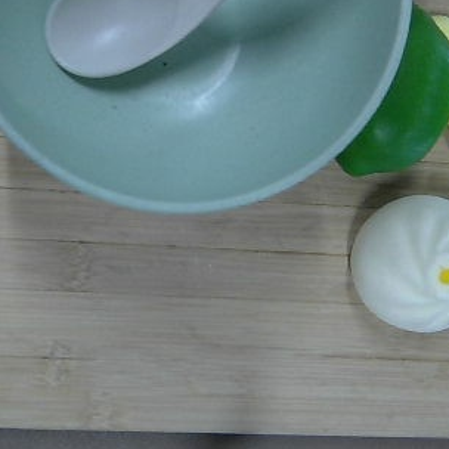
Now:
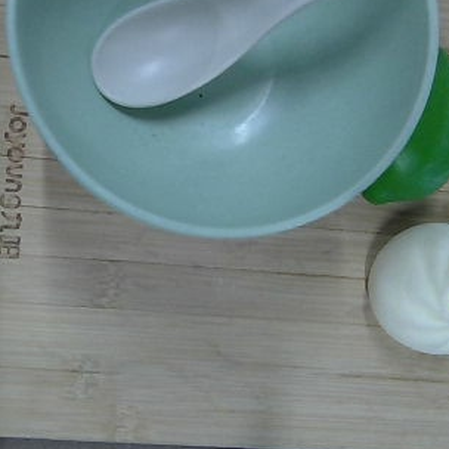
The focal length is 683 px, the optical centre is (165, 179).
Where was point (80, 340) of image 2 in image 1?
[50, 325]
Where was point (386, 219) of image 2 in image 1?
[368, 192]
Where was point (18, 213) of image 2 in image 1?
out of view
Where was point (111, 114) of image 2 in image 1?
[68, 86]
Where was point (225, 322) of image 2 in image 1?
[201, 304]
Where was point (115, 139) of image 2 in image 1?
[72, 112]
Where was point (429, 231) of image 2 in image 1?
[413, 203]
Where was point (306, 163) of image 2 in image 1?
[275, 132]
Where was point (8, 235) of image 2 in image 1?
out of view
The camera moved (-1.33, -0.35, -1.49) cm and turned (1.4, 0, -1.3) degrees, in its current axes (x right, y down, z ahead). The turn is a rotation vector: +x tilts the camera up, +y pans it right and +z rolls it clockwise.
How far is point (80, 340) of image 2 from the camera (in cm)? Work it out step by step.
Same point in image 1: (50, 325)
Lens distortion: small
Corrected for the turn = (50, 325) rotated by (-1.4, 0, 1.3) degrees = (46, 340)
Parallax in x = 46 - 80 = -34 px
Pixels from centre = 46 - 165 = -119 px
Depth = (focal length · move right - pixels from centre · move ahead) / parallax = (683 · (-1.33) - (-119) · (-1.49)) / (-34) = (-908.39 - 177.31) / (-34) = -1085.7 / (-34) = 31.9 cm
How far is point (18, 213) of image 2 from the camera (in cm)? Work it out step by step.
Same point in image 1: out of view, so can't triangulate
Estimated depth ≈ 31.2 cm
